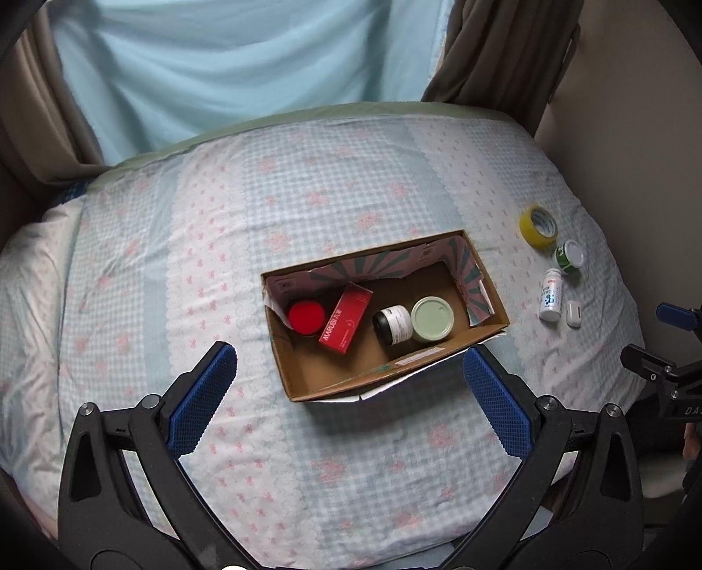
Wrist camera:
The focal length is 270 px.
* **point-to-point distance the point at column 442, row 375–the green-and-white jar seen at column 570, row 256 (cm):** 39.0
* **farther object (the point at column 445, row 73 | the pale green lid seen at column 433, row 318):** point at column 445, row 73
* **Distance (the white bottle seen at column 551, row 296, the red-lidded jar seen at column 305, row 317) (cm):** 45.8
